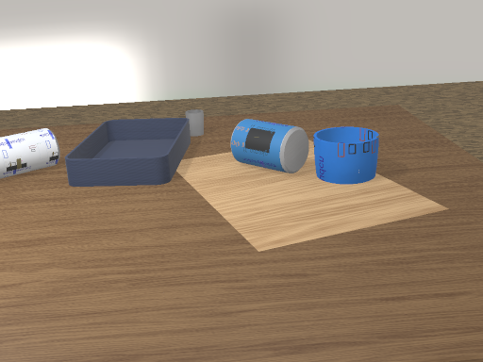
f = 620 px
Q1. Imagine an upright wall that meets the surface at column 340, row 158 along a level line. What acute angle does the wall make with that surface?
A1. 2 deg.

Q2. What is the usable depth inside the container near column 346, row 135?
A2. 2.2 inches.

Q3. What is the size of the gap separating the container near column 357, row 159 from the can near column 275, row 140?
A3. 0.7 inches.

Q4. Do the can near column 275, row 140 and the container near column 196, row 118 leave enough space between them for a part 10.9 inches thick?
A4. No.

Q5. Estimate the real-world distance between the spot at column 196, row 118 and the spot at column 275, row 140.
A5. 11.8 inches.

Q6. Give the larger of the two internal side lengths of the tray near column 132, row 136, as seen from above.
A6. 9.8 inches.

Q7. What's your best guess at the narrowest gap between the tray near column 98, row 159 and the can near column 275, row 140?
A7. 3.6 inches.

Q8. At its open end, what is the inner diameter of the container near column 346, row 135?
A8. 3.5 inches.

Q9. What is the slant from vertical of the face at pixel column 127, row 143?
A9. 88 deg.

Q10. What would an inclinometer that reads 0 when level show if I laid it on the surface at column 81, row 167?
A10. 90 deg.

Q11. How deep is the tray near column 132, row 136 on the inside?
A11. 1.6 inches.

